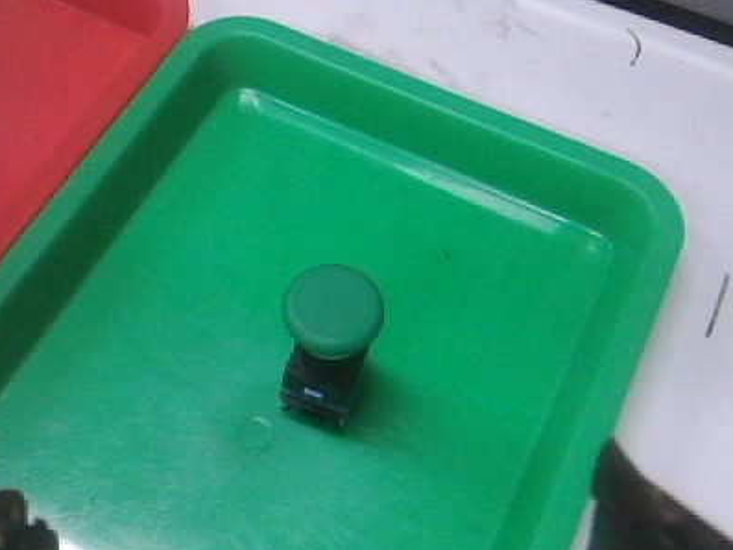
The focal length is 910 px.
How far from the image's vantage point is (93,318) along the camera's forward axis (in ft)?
1.31

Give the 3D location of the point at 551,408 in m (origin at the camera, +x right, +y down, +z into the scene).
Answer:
(0.080, 0.058, 0.400)

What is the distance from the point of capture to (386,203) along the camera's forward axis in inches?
17.76

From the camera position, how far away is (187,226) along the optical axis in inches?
16.97

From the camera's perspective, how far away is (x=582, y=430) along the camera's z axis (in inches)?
14.49

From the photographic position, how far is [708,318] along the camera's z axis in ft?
1.43

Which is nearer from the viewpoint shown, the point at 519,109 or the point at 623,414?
the point at 623,414

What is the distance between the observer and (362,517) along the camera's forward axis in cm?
36.7

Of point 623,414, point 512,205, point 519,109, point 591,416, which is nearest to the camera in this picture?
point 591,416

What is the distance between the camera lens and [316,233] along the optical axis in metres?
0.44

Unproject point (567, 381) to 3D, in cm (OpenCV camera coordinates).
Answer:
(8.7, 4.6, 40.3)

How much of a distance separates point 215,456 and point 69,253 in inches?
4.44

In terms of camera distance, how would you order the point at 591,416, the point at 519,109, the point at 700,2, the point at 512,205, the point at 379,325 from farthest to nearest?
the point at 700,2 → the point at 519,109 → the point at 512,205 → the point at 591,416 → the point at 379,325

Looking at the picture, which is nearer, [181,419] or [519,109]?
[181,419]

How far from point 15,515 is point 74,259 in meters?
0.32

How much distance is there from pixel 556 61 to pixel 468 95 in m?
0.06

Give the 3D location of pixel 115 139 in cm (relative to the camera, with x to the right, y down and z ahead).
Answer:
(-11.7, -6.3, 41.9)

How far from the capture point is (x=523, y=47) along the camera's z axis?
20.47 inches

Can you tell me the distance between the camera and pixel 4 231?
385mm

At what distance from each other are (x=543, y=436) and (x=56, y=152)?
0.25m

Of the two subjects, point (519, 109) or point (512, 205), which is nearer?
point (512, 205)

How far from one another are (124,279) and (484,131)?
0.607 feet

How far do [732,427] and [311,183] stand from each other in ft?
0.72
